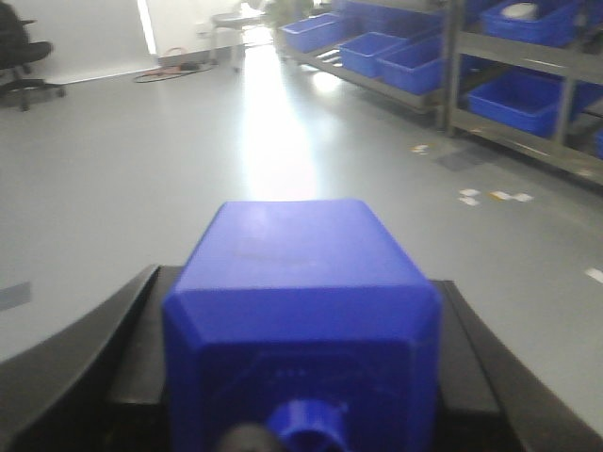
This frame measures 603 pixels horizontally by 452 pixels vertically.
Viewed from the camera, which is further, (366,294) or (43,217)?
(43,217)

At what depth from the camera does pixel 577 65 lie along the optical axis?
1.821 metres

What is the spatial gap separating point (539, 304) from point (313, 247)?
158.7 cm

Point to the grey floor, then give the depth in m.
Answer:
(142, 160), 2.640 m

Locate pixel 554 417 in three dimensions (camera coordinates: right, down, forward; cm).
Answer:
(3.8, 3.1, 6.8)

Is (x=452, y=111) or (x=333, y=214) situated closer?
(x=333, y=214)

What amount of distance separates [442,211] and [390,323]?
198.0cm

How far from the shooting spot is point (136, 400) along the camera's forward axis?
0.252ft

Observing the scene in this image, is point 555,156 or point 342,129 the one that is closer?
point 555,156

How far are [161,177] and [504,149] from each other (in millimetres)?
1769

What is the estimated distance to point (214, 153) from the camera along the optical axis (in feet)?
8.750

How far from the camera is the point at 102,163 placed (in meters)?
2.652

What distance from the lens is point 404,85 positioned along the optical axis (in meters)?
2.634

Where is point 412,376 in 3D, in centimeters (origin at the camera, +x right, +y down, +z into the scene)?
(1.8, 2.6, 7.0)

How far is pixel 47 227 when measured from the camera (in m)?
2.085

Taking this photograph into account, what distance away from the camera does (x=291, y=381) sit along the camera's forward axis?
2.79 inches

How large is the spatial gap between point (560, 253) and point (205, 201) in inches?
57.58

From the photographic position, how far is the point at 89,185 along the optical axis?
242.0cm
